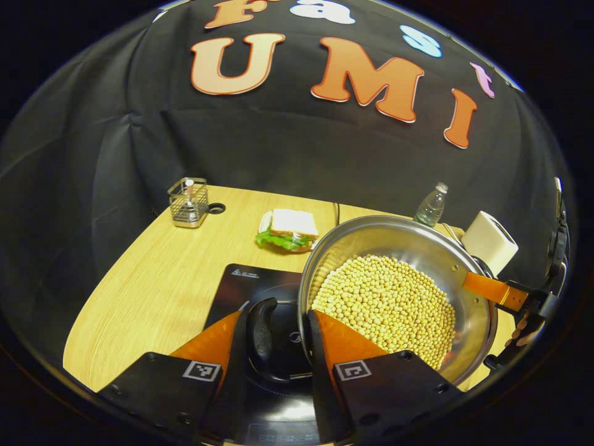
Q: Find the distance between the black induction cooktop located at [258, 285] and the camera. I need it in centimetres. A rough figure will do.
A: The range from the camera to the black induction cooktop located at [258, 285] is 27 cm.
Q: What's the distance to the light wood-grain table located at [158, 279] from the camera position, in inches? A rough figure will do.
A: Relative to the camera, the light wood-grain table located at [158, 279] sits at a depth of 11 in.
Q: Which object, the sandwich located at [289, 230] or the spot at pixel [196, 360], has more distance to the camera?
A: Checking the sandwich located at [289, 230] against the spot at pixel [196, 360], the farther from the camera turns out to be the sandwich located at [289, 230].
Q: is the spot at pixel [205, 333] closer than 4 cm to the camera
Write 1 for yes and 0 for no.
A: 0
